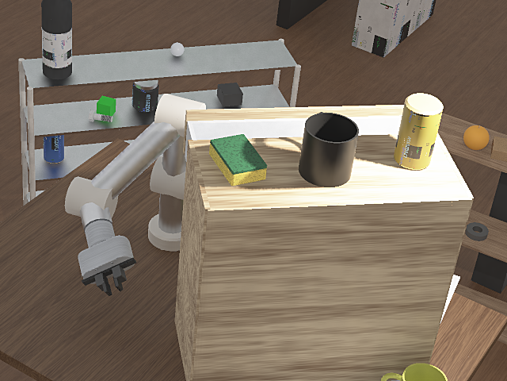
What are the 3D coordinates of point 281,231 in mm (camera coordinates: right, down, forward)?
(47, 68, 1891)

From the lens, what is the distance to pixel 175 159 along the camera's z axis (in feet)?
7.551

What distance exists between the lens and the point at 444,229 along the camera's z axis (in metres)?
1.959

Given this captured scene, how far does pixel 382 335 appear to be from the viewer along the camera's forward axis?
2.093 meters

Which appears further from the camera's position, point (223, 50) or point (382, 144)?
point (223, 50)

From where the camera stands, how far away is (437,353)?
7.381 feet

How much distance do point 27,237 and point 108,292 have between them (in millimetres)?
349

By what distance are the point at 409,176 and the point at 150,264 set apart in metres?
0.665

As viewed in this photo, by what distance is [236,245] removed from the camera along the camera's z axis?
189.2cm

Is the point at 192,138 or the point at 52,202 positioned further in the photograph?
the point at 52,202

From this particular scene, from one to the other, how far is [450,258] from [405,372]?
24.4 cm

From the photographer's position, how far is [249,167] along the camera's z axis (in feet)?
6.194

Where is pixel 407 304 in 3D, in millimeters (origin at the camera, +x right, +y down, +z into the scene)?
(280, 207, 2056)

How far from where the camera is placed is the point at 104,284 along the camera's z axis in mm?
2147

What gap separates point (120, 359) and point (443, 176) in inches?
27.66

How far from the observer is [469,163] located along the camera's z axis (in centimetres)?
447.9

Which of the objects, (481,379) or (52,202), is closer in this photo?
(52,202)
